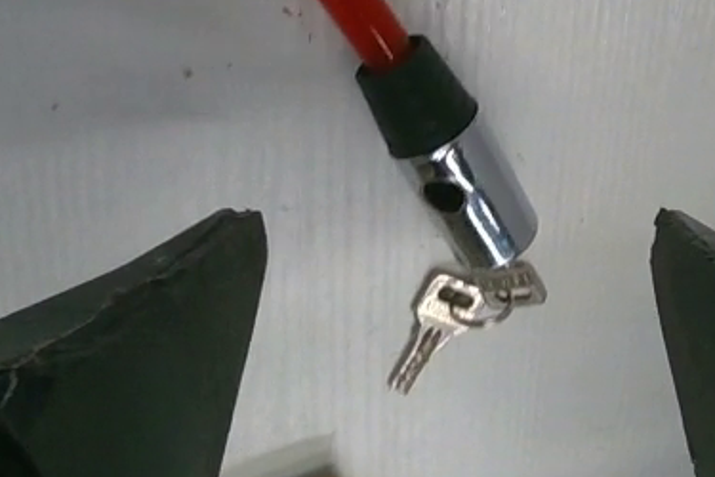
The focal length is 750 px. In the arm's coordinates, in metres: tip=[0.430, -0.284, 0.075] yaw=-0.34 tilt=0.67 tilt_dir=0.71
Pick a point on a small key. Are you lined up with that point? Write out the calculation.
Small key: at (447, 308)
Spot straight below the gripper: (406, 172)
Gap right in the image ≈ 0.017 m
Gap up in the image ≈ -0.051 m
Image right, in the arm's axes = (cos(yaw), sin(yaw)) = (cos(-0.34), sin(-0.34)) = (0.943, -0.333)
Image up, in the arm's axes = (-sin(yaw), cos(yaw)) = (0.333, 0.943)
Move = gap right × image right + gap up × image up = 0.017 × (0.943, -0.333) + (-0.051) × (0.333, 0.943) = (-0.001, -0.054) m
Target = tip + move = (0.430, -0.284) + (-0.001, -0.054) = (0.429, -0.338) m
Length of the move = √((-0.001)² + (-0.054)²) = 0.054 m
Lined up (within 0.02 m)? 0.054 ≥ 0.02, so no
